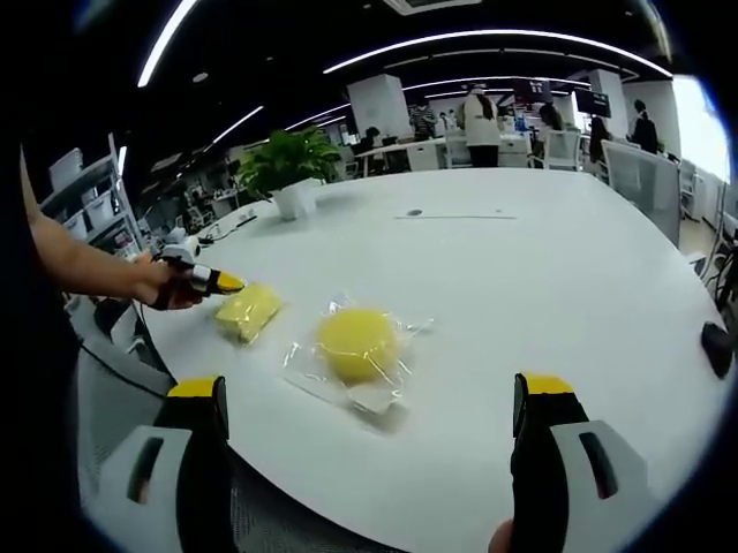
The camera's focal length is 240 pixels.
Using a camera frame where z increases straight out from the lens, is the z value of the potted plant larger than that of the round yellow silicone block located at (358, 339)? yes
Viewed upside down, would the potted plant look lower in the photo than the round yellow silicone block located at (358, 339)? yes
Would a stick that only spans the distance from the camera to the round yellow silicone block located at (358, 339) be long enough to touch the potted plant from the camera? no
If the photo were a map with north at the top, would the round yellow silicone block located at (358, 339) be south of the potted plant? yes
